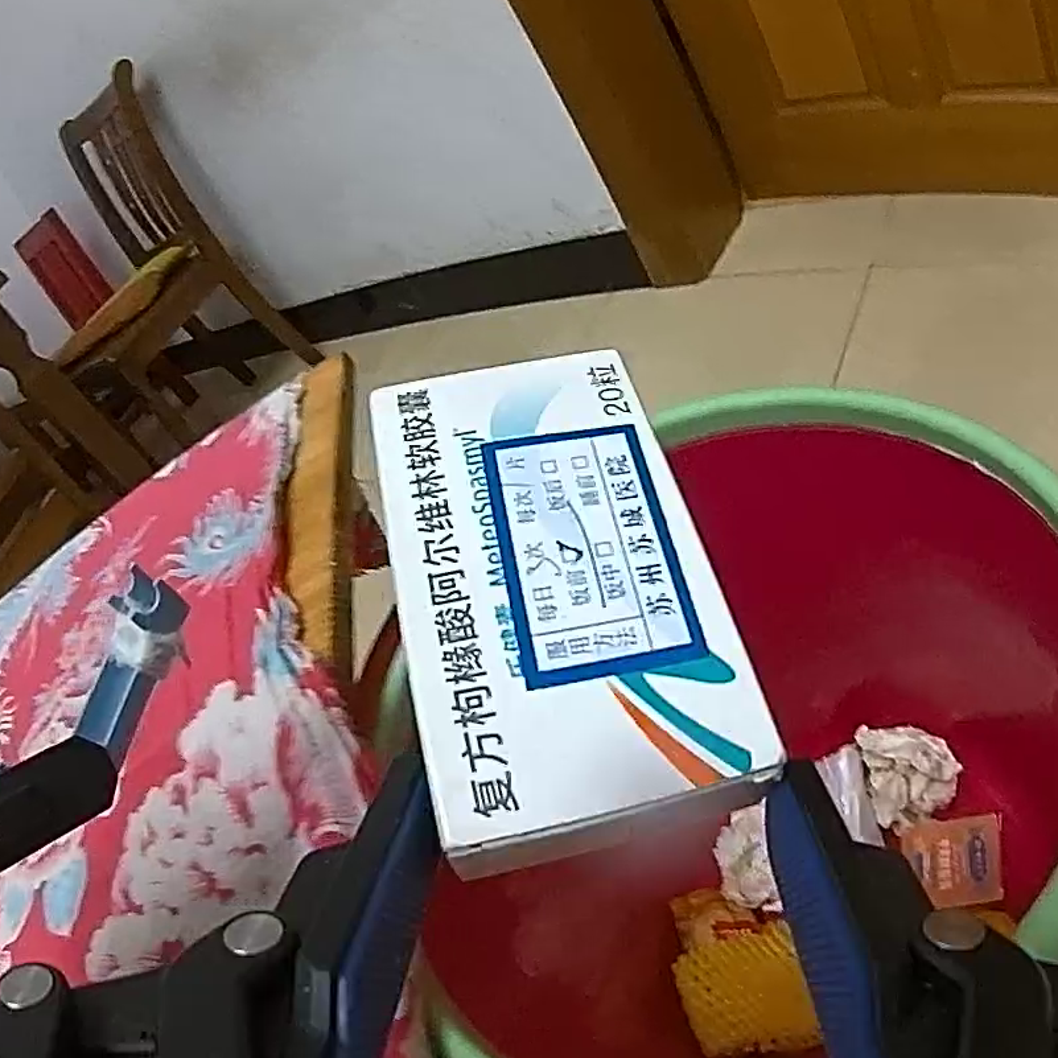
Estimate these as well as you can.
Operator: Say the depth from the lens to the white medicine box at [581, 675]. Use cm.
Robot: The white medicine box at [581, 675] is at a depth of 11.5 centimetres.
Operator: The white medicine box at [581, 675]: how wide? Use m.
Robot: The width of the white medicine box at [581, 675] is 0.048 metres.
